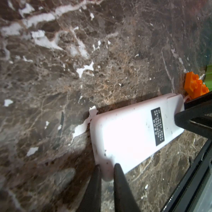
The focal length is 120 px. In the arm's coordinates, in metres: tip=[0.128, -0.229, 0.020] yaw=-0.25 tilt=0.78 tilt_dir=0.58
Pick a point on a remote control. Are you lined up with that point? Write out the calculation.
Remote control: pixel (131, 132)
Where the gripper would land if lowered vertically: (105, 171)
Error right in the picture ≈ 0.025 m
Error up in the picture ≈ 0.026 m
Picture right, in the arm's axes = (cos(yaw), sin(yaw)) = (cos(-0.25), sin(-0.25)) = (0.969, -0.247)
Picture up, in the arm's axes = (-sin(yaw), cos(yaw)) = (0.247, 0.969)
Move = error right · picture right + error up · picture up = 0.025 · (0.969, -0.247) + 0.026 · (0.247, 0.969) = (0.031, 0.019) m
Target = tip + move = (0.128, -0.229) + (0.031, 0.019) = (0.159, -0.210) m
Distance to move = √(0.031² + 0.019²) = 0.036 m
Lined up (within 0.02 m)? 0.036 ≥ 0.02, so no
